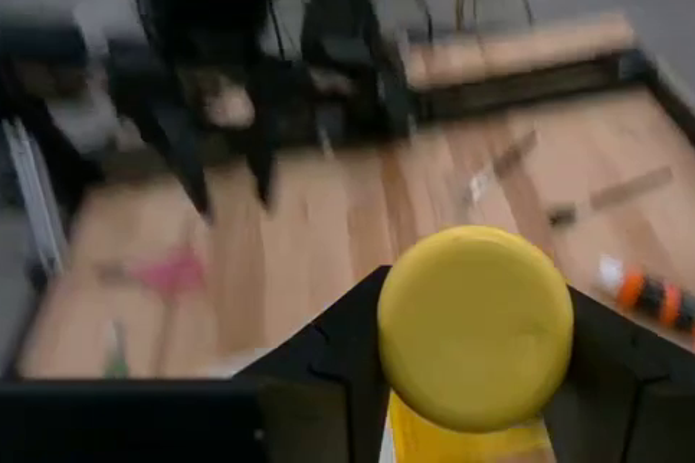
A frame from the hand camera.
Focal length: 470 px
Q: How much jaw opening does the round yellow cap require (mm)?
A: The width of the round yellow cap is 31 mm.
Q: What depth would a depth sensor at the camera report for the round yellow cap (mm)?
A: The round yellow cap has a depth from the camera of 76 mm.
